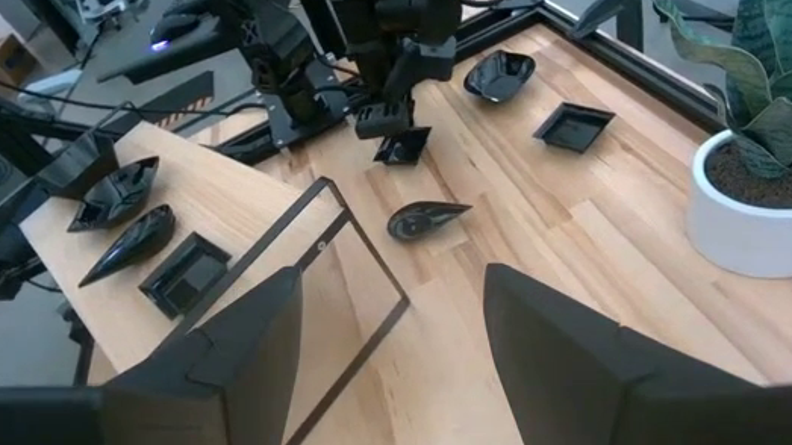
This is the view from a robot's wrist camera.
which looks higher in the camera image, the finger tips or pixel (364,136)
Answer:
pixel (364,136)
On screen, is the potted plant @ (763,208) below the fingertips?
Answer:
no
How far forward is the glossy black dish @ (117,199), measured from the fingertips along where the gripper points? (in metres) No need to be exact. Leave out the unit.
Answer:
0.36
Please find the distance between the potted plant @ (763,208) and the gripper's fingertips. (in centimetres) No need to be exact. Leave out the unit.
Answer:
35
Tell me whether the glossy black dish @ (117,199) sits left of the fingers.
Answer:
yes
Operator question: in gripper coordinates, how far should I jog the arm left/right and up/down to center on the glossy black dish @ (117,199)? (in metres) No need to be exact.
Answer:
0.24 left, 0.11 down
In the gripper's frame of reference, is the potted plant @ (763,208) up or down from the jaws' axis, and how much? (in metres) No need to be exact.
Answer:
0.06 down
